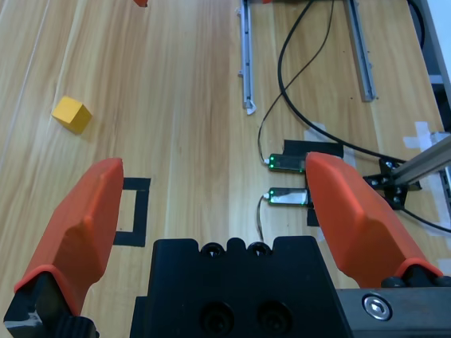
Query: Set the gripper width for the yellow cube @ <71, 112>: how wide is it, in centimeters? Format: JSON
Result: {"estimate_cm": 5.4}
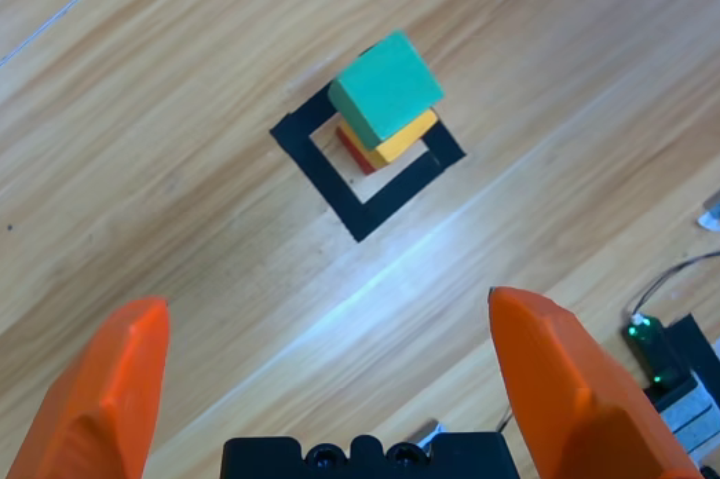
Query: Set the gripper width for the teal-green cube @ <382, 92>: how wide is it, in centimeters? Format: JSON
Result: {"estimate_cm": 4.8}
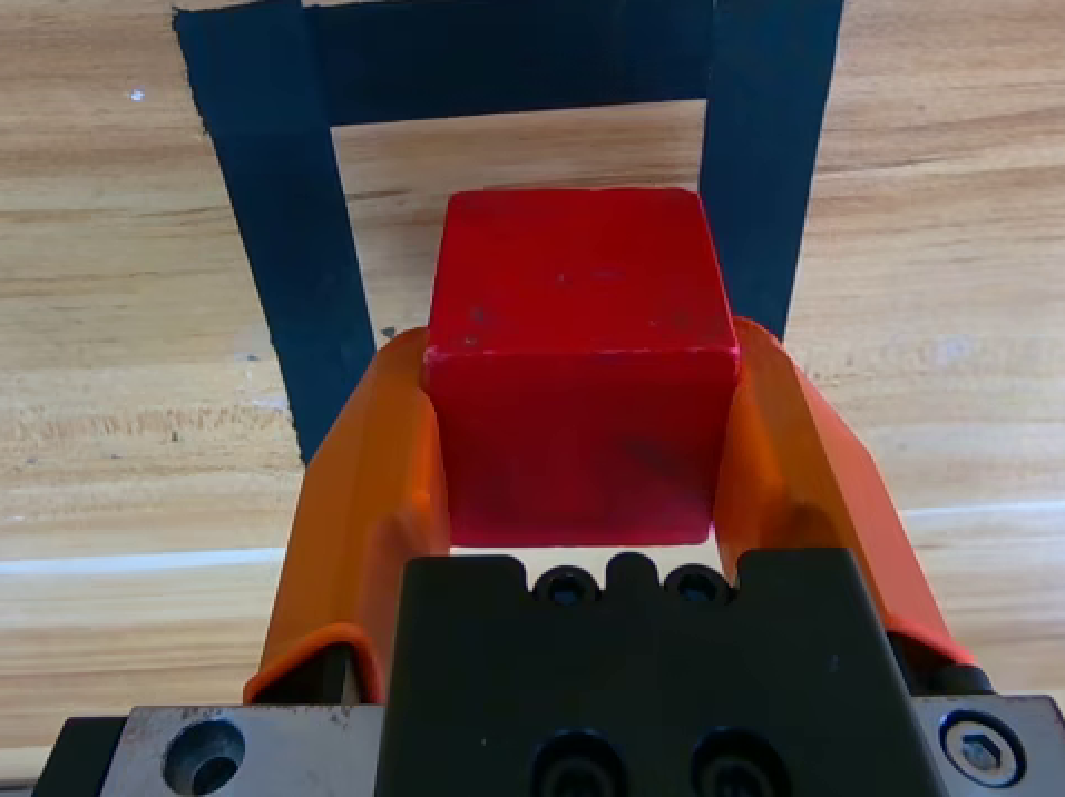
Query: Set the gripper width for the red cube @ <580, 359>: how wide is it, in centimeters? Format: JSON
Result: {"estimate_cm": 3.9}
